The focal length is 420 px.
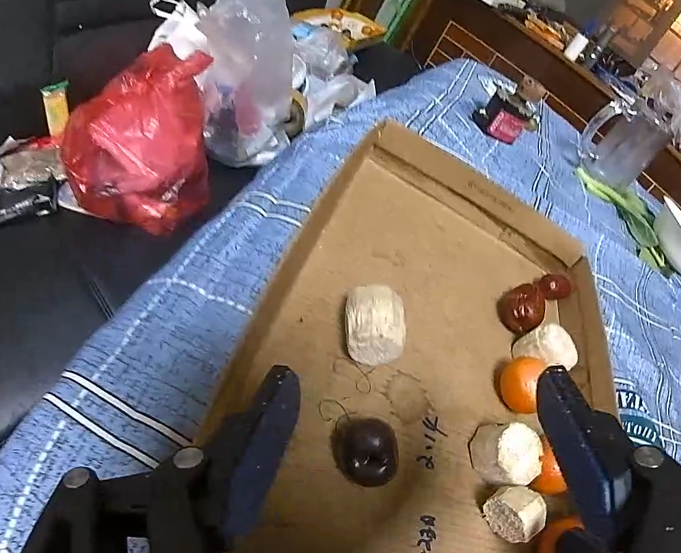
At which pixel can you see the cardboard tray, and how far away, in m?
[312,224], 0.202 m

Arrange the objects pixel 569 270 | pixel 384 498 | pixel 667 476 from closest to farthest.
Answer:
1. pixel 667 476
2. pixel 384 498
3. pixel 569 270

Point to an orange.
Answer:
[551, 474]

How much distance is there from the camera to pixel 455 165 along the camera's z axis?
30.1 cm

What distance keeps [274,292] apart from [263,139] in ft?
2.070

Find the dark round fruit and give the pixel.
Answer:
(367, 451)

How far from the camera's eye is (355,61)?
3.451ft

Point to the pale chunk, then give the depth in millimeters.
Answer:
(507, 455), 170 millimeters

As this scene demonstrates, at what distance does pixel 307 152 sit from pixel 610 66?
118.7cm

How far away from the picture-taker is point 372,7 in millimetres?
1333

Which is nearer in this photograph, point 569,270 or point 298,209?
point 298,209

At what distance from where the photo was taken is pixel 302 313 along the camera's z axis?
203 mm

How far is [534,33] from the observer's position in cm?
92.7

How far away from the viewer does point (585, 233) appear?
389 mm

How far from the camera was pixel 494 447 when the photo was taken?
0.174 m

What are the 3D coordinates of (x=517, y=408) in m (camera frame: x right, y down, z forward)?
(0.095, 0.074, 0.209)

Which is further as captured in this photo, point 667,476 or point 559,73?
point 559,73

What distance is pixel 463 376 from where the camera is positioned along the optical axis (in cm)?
21.9

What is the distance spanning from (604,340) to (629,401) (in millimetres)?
57

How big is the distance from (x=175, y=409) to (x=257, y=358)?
43 mm

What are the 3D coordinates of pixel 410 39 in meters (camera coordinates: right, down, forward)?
(0.201, -0.779, 1.211)
